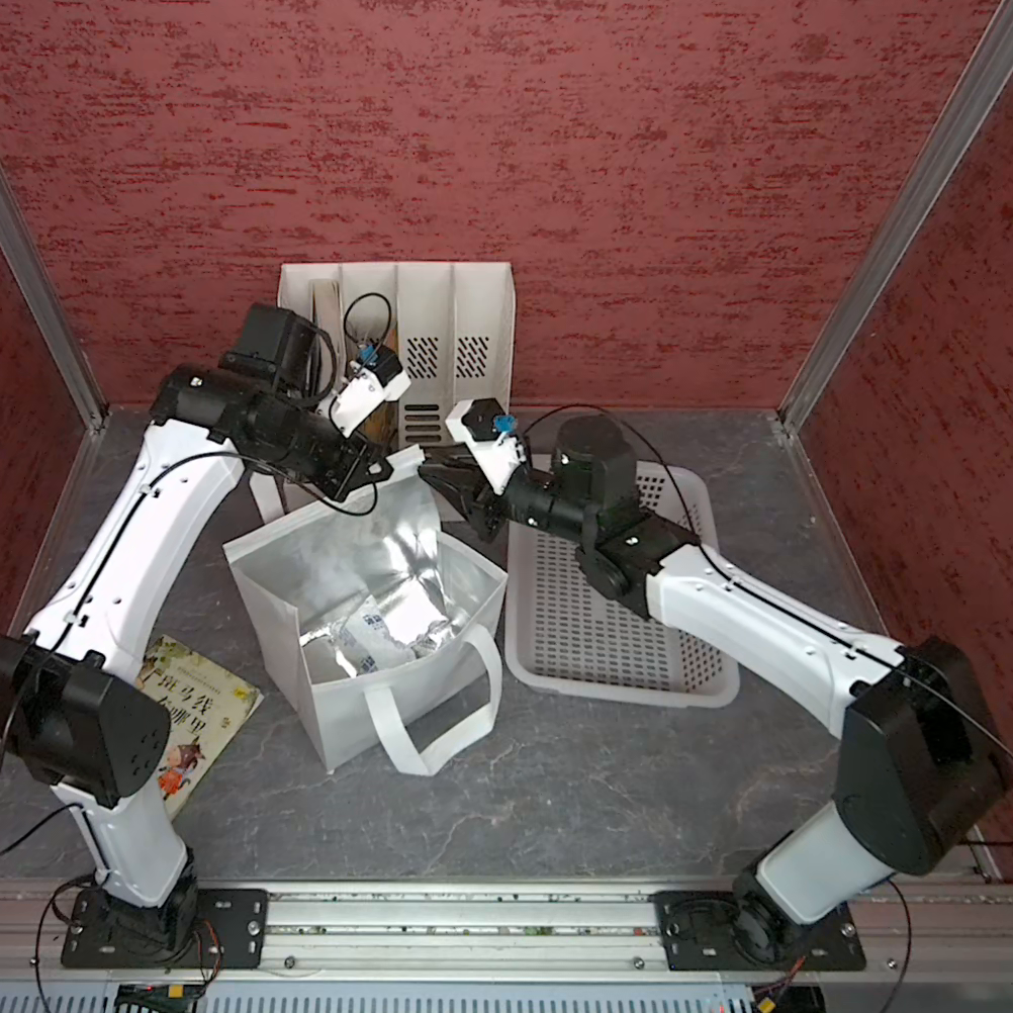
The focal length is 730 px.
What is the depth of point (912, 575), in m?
0.990
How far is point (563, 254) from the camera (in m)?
1.042
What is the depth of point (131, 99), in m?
0.876
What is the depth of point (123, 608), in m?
0.467
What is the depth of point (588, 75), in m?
0.849
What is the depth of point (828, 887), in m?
0.580
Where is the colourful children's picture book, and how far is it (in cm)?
(207, 707), 90.3 cm
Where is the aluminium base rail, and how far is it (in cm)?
(380, 988), 74.8 cm
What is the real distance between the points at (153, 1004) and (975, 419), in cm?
112.0
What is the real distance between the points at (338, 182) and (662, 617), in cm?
68.0
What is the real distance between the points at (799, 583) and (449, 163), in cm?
75.4
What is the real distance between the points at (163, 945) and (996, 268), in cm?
114.7
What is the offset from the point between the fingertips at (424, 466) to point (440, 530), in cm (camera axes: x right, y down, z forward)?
1.7, 6.7, -1.7
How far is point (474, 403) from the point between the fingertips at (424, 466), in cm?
12.9
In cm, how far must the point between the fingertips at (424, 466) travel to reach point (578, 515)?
18.4
